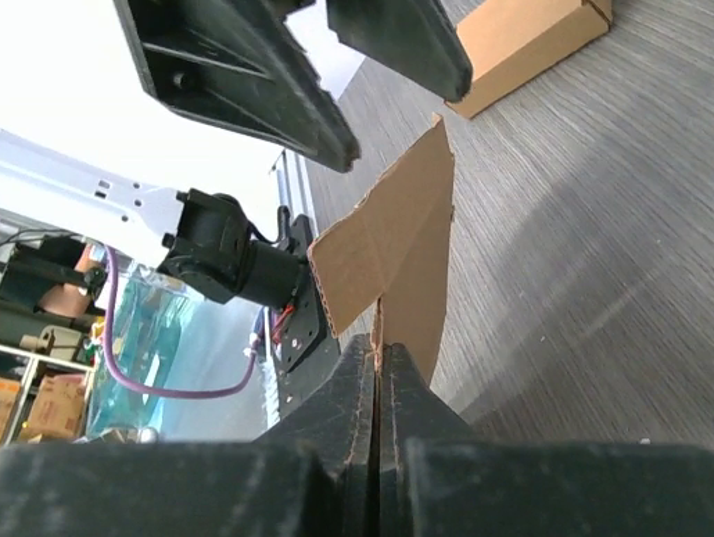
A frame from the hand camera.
Q: Which object lies further away from the lens, the point at x=643, y=421 or the point at x=225, y=256? Tell me briefly.
A: Probably the point at x=225, y=256.
Q: the depth at the point at x=670, y=182? Tell me briefly.
A: The point at x=670, y=182 sits about 26.0 centimetres away.
Q: Along the viewing direction, how far away is the point at x=193, y=414? Tell me briefly.
A: The point at x=193, y=414 sits about 75.5 centimetres away.
Q: Please compare the point at x=58, y=401 and the point at x=395, y=332 and say which is nearer to the camera. Tell me briefly.
A: It's the point at x=395, y=332.
Q: distance from the point at x=58, y=401 to the point at x=193, y=414? Tell me briefly.
A: The distance is about 313.7 centimetres.
